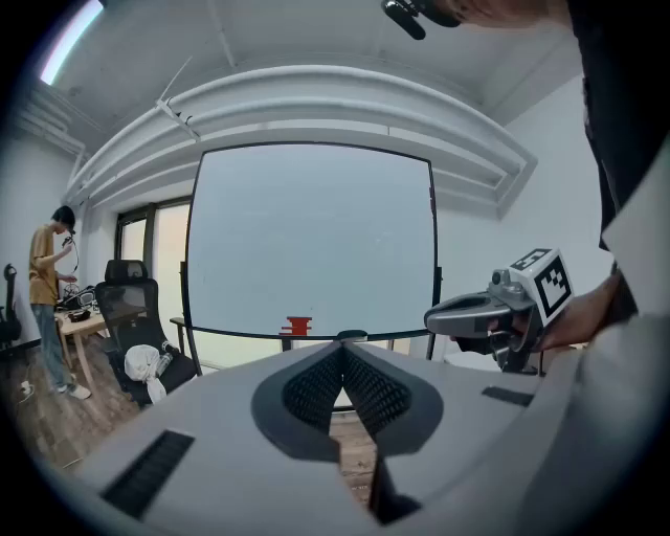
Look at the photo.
[INFO] the eraser at 351,334 camera range (centimetres): 65.8
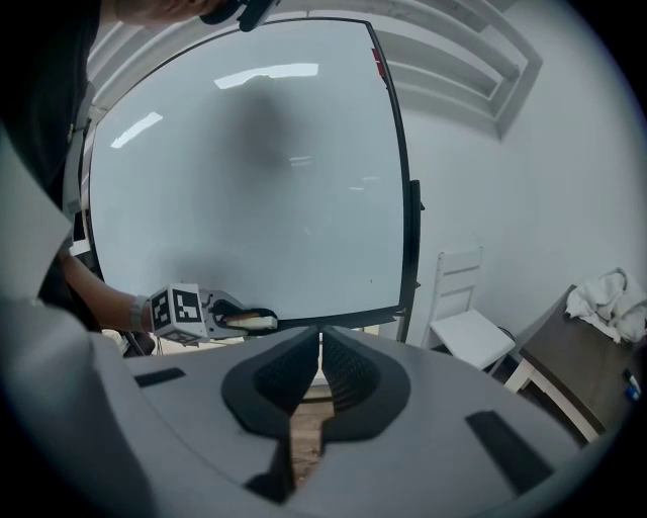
[INFO] the surface at 252,233 camera range (centimetres): 30.9
